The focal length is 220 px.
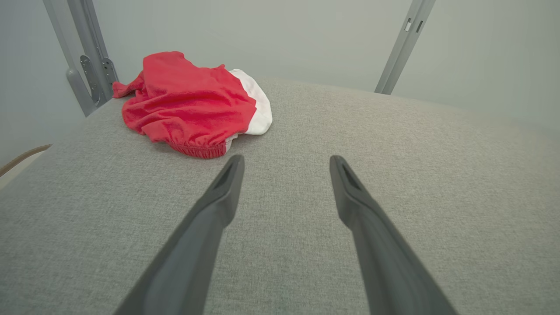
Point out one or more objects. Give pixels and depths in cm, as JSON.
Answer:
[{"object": "panelled garment", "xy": [187, 101], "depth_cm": 26.1}]

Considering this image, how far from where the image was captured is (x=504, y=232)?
21.2 cm

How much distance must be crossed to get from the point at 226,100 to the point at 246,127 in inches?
2.71

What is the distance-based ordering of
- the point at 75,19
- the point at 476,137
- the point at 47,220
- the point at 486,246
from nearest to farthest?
1. the point at 47,220
2. the point at 486,246
3. the point at 476,137
4. the point at 75,19

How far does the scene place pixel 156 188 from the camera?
0.201 meters

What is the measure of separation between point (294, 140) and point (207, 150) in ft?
0.358

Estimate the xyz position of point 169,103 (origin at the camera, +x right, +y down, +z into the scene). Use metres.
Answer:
(-0.133, -0.058, 0.253)

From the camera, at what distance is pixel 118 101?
12.85 inches

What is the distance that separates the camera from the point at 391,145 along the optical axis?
29.3cm

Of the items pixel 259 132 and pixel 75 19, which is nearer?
pixel 259 132

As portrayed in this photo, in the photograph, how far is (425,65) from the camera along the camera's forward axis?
73.2cm

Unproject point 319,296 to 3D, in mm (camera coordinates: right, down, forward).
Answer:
(29, 110, 157)

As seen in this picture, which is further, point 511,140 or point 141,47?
point 141,47

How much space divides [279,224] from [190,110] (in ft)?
0.526

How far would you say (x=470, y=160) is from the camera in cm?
29.3

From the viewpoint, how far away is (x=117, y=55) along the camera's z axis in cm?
70.3

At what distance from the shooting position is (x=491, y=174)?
0.276 m

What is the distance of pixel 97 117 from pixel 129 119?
81 millimetres
